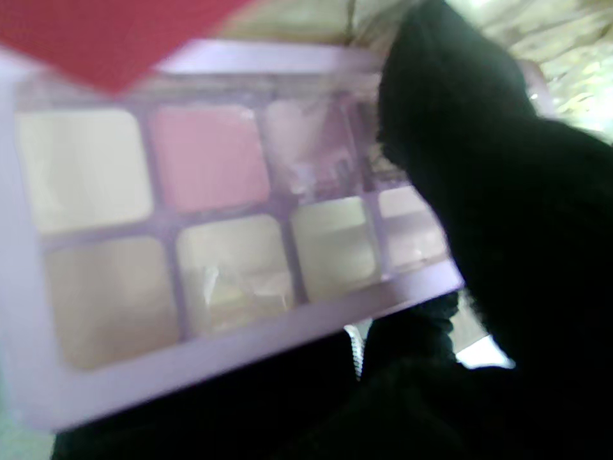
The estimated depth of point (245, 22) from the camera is 5.5 centimetres.
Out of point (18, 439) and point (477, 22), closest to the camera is point (477, 22).
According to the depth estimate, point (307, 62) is 7.1 centimetres from the camera.
